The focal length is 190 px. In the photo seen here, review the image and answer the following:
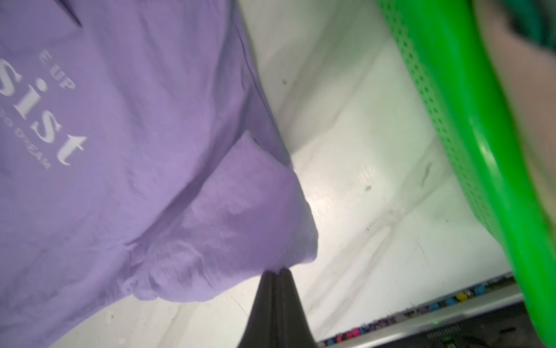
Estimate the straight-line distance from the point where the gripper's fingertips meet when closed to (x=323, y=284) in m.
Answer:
0.153

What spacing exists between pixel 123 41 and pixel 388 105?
0.735 feet

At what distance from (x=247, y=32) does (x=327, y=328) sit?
1.013 ft

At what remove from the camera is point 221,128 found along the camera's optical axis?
176 mm

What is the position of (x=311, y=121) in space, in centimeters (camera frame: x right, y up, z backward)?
(3.1, 4.1, -16.8)

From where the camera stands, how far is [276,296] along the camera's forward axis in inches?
3.05

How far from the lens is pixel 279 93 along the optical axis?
16.4 centimetres

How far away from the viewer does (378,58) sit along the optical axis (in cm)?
14.9

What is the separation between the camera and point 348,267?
21.1cm

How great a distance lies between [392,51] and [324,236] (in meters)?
0.161

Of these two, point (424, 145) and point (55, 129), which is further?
point (55, 129)

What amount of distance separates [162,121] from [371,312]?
0.973ft

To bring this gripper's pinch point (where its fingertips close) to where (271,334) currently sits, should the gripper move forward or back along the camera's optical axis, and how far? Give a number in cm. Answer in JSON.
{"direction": "back", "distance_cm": 3.0}

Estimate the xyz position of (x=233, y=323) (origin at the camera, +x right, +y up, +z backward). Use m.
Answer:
(-0.055, -0.185, -0.256)

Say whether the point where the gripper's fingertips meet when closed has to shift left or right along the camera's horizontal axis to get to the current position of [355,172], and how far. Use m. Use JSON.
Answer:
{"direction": "right", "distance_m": 0.073}

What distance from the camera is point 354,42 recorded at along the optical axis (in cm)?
14.8

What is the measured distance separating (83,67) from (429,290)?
1.291ft

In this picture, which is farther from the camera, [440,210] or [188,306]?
[188,306]

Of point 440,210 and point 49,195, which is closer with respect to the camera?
point 440,210

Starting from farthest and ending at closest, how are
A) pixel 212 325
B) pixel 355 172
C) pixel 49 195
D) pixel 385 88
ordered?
pixel 212 325
pixel 49 195
pixel 355 172
pixel 385 88

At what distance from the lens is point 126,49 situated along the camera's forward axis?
0.163 meters

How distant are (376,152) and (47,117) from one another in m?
0.309

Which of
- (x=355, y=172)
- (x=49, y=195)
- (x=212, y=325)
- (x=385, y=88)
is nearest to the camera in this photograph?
(x=385, y=88)

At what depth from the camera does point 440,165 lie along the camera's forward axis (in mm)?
168

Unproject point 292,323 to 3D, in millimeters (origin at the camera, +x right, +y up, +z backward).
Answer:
(6, -46, -64)

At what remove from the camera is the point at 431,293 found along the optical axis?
8.26 inches

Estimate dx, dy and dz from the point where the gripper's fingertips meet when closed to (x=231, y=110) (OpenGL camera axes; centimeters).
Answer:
(-3.9, 10.1, -7.6)
